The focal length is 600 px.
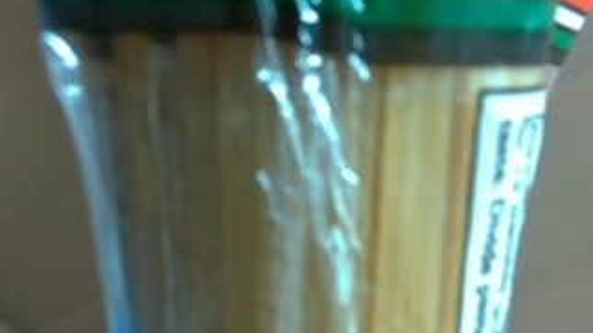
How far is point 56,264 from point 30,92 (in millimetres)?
90

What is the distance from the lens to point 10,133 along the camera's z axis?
0.273 m

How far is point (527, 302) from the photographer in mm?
266

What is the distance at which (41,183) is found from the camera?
283mm

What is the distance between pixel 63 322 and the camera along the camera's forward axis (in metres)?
0.319

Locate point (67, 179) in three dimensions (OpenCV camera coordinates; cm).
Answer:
(-10.5, 0.6, 27.8)

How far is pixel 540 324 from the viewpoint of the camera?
27.1 centimetres

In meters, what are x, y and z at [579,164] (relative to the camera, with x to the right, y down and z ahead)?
(0.112, -0.001, 0.232)

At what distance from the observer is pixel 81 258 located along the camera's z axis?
0.298m

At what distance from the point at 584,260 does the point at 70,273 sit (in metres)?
0.244

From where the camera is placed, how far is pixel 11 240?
0.982 feet

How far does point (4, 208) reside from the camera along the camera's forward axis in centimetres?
29.2

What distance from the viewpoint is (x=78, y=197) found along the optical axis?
282 mm

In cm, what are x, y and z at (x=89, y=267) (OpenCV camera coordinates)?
(-10.3, 5.1, 29.9)
